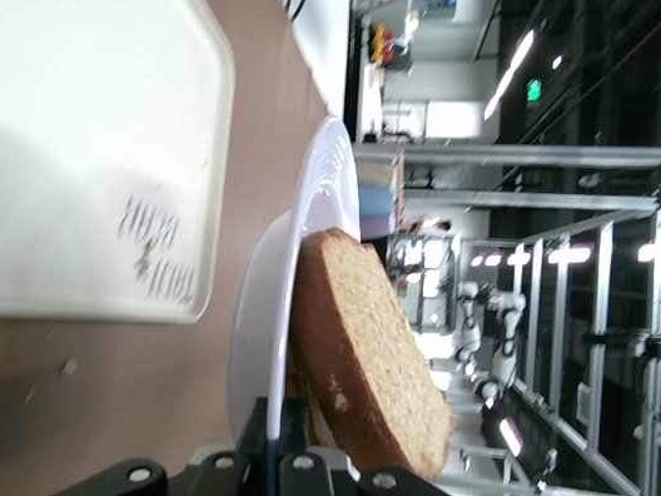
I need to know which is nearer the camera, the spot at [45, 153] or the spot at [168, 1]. the spot at [45, 153]
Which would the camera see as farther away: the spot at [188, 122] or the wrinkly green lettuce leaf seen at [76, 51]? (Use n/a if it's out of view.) n/a
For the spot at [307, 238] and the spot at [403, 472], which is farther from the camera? the spot at [307, 238]
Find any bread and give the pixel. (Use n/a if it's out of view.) [372, 356]
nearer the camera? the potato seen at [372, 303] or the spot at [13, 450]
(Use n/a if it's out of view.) n/a
